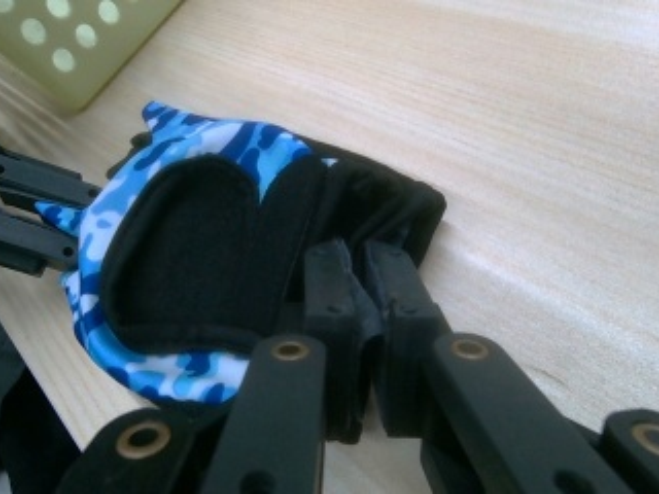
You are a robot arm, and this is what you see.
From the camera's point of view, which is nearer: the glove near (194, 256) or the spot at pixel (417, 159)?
the glove near (194, 256)
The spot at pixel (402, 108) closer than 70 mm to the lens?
no
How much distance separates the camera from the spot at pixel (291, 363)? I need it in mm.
roughly 66 mm
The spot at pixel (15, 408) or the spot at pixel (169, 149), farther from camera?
the spot at pixel (15, 408)
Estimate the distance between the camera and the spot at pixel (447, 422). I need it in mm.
roughly 67 mm
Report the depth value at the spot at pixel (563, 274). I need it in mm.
roughly 111 mm
